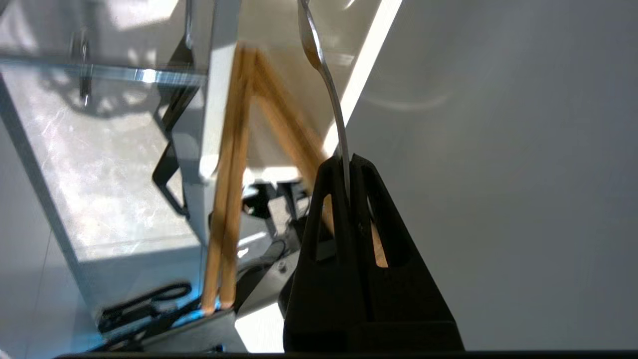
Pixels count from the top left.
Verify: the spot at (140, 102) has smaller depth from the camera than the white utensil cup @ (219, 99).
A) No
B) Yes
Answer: A) No
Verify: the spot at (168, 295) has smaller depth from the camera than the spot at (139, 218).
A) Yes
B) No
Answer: B) No
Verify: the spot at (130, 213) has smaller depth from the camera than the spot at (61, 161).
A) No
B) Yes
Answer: A) No
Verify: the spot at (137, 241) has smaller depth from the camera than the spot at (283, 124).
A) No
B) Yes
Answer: A) No
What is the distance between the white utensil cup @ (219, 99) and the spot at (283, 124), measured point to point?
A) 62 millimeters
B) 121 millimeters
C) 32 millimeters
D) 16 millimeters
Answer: A) 62 millimeters
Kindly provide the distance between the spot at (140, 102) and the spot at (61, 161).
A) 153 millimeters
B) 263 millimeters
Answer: B) 263 millimeters
